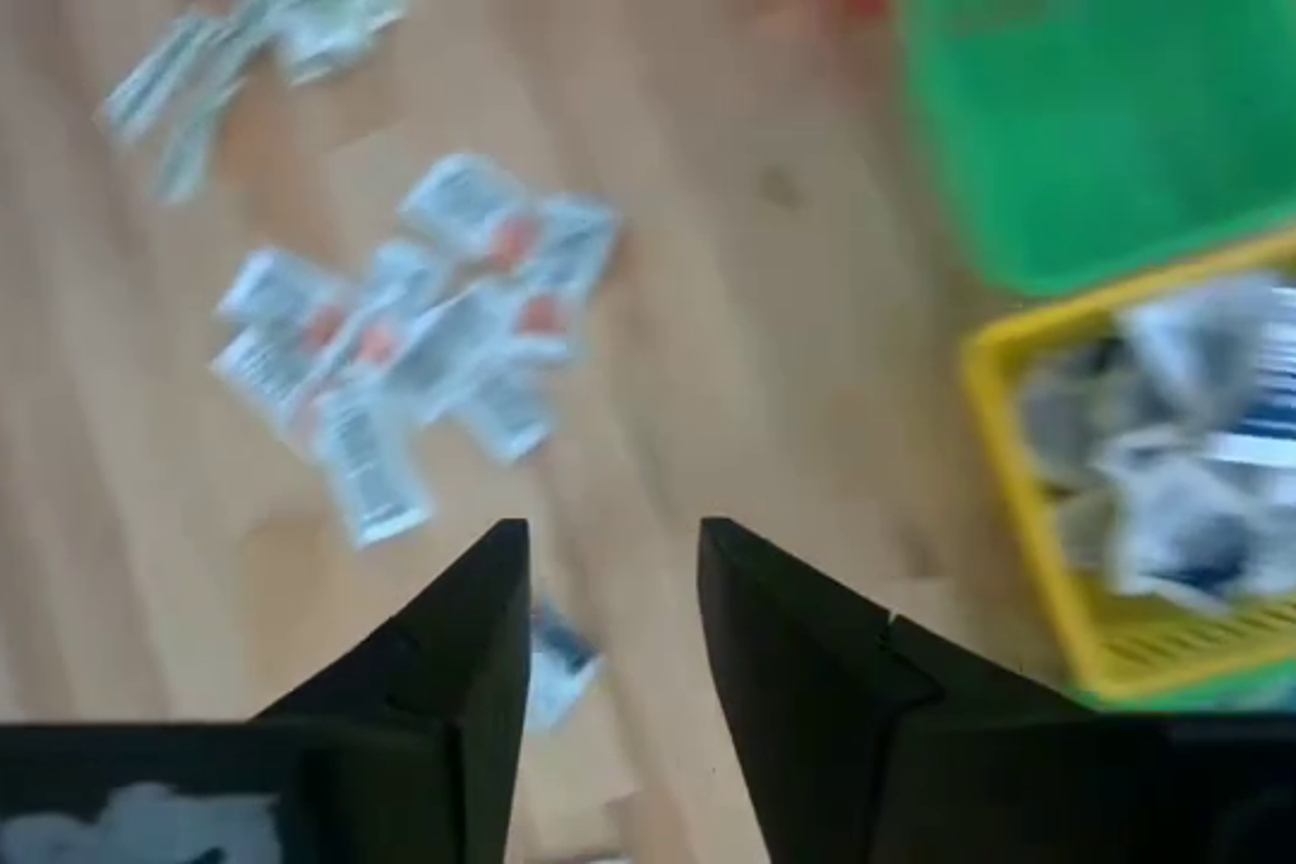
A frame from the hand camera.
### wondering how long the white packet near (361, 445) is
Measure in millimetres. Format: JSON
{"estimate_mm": 64}

